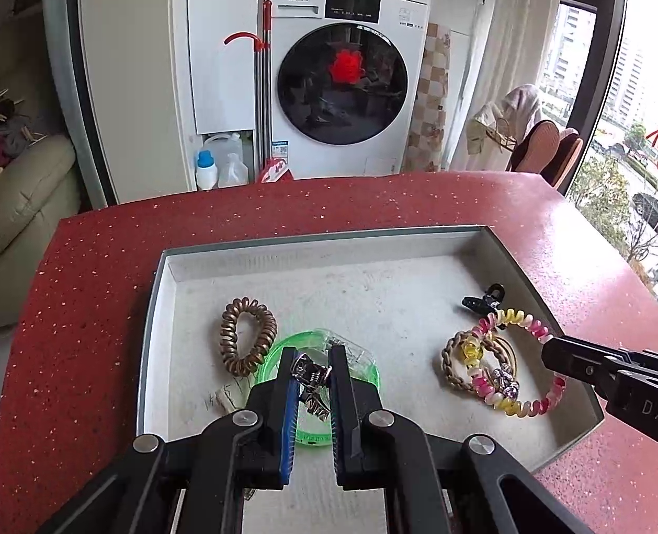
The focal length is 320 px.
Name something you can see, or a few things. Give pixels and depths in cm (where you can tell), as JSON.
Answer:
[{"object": "green bracelet", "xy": [364, 371]}, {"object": "brown spiral tie", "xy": [249, 334]}, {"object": "washing machine", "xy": [343, 83], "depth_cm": 104.6}, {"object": "red speckled counter", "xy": [102, 282], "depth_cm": 24.3}, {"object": "grey tray", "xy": [322, 243], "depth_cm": 25.6}]

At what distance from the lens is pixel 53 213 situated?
1.996ft

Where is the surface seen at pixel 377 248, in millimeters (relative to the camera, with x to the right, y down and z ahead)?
(42, -16, 272)

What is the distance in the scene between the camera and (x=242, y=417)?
0.077 metres

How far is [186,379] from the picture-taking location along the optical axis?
0.189 m

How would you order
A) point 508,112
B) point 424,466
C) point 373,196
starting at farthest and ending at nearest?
point 508,112 > point 373,196 > point 424,466

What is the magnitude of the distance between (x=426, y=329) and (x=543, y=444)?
132mm

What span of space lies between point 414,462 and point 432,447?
1.3 centimetres

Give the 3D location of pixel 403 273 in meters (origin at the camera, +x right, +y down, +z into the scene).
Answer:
(0.065, 0.005, 0.276)

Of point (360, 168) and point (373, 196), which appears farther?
point (360, 168)

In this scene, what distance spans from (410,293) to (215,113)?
3.653 ft

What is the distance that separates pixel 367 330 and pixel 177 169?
869 millimetres

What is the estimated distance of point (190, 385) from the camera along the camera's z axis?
0.610 ft

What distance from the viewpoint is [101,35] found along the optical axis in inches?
19.99

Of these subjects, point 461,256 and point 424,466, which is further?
point 461,256

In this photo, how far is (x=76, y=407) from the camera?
160mm

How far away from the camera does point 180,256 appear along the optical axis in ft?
0.758

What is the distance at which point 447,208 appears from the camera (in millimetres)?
369
